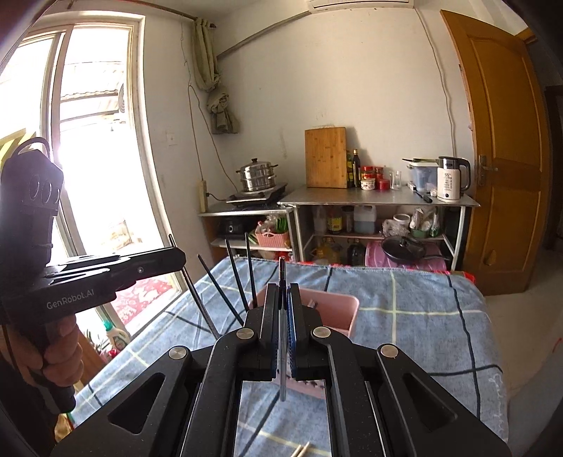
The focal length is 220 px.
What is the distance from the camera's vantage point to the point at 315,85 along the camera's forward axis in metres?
1.283

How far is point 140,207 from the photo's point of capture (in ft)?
4.329

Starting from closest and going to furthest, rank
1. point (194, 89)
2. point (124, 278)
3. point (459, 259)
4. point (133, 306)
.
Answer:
point (124, 278), point (459, 259), point (194, 89), point (133, 306)

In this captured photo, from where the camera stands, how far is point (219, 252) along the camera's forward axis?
1707 millimetres

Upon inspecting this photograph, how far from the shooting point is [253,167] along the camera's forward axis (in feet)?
4.554

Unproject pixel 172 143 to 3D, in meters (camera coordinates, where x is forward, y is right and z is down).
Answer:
(1.238, -0.723, -0.628)

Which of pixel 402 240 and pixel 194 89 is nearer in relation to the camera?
pixel 402 240

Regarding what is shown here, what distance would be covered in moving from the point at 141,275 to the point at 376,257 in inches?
53.54

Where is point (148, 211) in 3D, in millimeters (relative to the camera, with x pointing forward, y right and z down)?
(1277, -895, -166)

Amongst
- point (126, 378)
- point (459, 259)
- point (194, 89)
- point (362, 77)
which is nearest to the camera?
point (126, 378)

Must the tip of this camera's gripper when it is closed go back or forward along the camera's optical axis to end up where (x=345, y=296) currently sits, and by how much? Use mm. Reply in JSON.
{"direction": "forward", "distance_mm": 148}

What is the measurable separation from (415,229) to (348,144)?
0.749m

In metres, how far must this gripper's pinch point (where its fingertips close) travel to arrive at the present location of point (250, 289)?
0.449

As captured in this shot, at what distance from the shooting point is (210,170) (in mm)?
1564

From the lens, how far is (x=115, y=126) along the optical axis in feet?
7.007

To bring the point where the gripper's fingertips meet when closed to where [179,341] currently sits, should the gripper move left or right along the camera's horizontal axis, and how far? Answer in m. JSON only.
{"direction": "left", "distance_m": 0.220}

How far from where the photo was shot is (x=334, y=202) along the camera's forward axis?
115.8 cm

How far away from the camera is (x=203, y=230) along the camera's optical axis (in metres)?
1.562

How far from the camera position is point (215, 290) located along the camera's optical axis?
566 mm

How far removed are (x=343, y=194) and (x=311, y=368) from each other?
1323mm

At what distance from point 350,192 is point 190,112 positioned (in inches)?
50.42

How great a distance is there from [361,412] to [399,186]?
59.06 inches

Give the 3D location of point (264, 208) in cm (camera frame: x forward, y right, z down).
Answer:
(132.2, -9.6, -16.9)

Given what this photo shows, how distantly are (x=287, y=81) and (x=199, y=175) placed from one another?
98.8 centimetres

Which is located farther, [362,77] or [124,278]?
[362,77]

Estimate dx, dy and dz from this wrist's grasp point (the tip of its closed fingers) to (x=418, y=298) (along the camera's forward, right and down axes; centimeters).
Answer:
(27.1, 31.1, 10.5)
